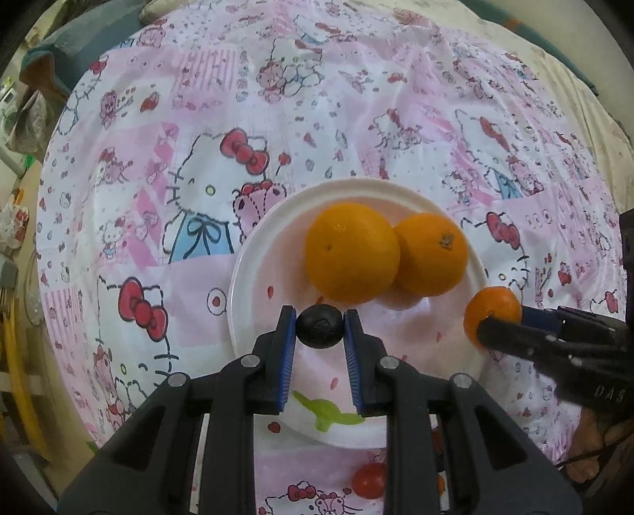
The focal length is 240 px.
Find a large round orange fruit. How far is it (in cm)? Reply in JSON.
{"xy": [351, 251], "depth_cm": 13.6}
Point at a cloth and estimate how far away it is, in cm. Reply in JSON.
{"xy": [225, 102], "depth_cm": 22.5}
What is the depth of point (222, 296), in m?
0.16
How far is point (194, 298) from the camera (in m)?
0.15
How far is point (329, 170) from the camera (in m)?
0.20
